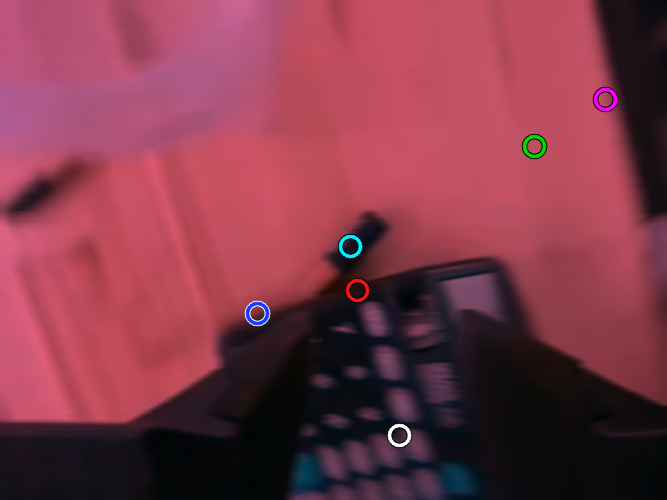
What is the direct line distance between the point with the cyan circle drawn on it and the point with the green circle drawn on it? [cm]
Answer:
11.2 centimeters
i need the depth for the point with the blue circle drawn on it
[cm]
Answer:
24.3 centimeters
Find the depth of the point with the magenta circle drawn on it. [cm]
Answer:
23.3 centimeters
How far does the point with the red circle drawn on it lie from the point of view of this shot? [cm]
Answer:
21.7 centimeters
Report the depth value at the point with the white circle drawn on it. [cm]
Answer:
22.0 centimeters
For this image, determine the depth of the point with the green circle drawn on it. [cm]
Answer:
23.6 centimeters
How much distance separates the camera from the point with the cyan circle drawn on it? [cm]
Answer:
22.9 centimeters
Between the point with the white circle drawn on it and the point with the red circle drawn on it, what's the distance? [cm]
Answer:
7.5 centimeters
